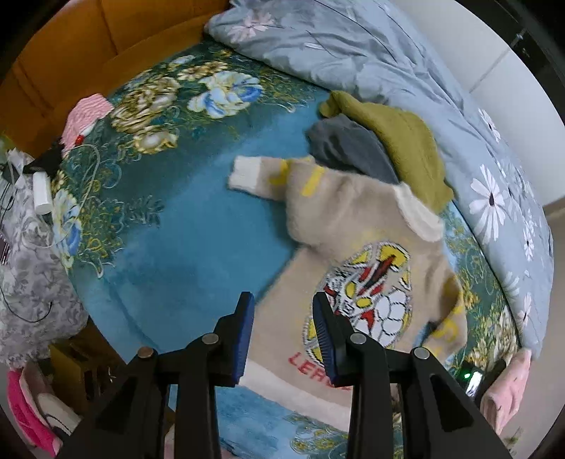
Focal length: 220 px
Going straight from the beige sweater at [353, 219] to the red lettering at [311, 367] covers 26 cm.
The z-distance from the camera to the olive at [399, 141] is 34 cm.
Seen from the camera, the blue flowered blanket at [170, 226] lies at a depth of 36 cm.
